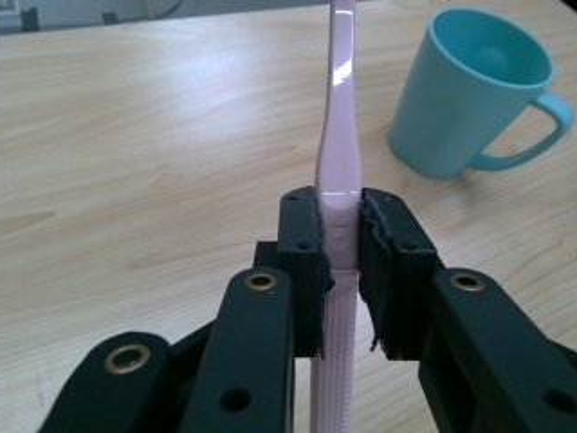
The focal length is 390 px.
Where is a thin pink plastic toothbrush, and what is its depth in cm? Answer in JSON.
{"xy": [329, 417], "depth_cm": 10.3}
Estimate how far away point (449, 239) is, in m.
0.292
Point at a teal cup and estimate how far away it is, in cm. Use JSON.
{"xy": [451, 78], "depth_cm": 24.7}
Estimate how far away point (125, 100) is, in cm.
30.9
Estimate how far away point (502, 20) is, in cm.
28.4
